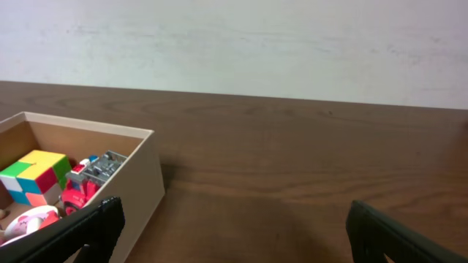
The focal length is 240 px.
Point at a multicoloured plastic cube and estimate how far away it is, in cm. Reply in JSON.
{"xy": [33, 179], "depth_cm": 27.0}
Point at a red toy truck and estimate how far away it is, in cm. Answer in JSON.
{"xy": [88, 175], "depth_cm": 24.1}
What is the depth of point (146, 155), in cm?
25.9
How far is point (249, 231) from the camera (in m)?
0.279
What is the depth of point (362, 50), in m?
0.526
